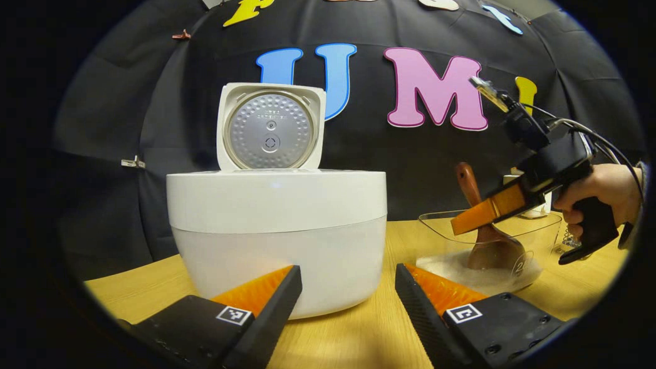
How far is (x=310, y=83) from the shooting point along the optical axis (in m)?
0.537

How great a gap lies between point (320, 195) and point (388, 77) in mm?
543

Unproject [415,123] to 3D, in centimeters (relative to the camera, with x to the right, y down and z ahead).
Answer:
(26.1, -21.1, 53.7)

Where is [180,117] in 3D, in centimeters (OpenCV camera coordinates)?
(-59.8, -29.5, 60.5)

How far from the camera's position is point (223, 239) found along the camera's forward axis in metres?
0.138

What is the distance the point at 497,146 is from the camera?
52.0 centimetres

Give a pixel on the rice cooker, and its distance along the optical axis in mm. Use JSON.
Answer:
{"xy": [276, 235], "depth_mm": 149}

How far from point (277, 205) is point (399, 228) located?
522mm

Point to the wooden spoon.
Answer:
[485, 235]

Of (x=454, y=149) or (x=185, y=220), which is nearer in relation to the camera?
(x=185, y=220)

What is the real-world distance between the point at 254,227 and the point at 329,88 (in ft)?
1.759

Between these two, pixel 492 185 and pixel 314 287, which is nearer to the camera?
pixel 314 287

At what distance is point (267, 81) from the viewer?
0.543 meters

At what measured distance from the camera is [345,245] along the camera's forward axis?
17.2 cm

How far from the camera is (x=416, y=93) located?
1.660 ft

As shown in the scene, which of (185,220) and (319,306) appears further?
(319,306)

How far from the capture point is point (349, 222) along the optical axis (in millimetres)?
173

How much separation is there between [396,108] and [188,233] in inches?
23.27

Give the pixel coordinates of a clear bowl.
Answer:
(535, 229)

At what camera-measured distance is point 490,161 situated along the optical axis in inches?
21.41

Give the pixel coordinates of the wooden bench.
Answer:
[347,348]
